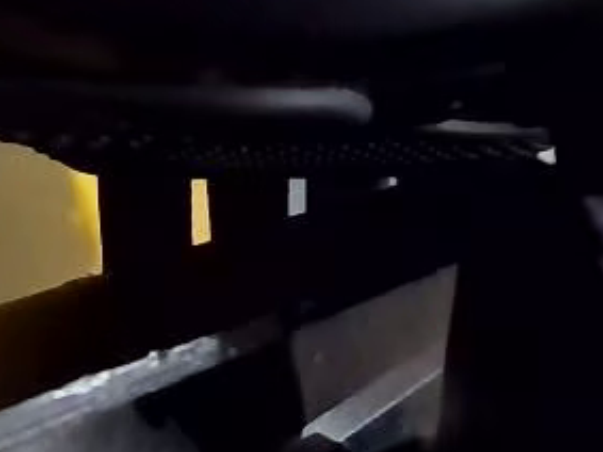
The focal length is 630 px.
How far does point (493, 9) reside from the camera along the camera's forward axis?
47mm

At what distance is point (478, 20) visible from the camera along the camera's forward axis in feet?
0.158

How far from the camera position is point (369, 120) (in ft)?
0.214

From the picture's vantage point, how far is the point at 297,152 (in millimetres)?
77

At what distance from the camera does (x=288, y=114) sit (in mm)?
61

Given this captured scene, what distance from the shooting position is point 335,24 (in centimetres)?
4.9

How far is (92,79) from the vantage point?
0.055m

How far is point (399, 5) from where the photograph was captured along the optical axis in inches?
1.87
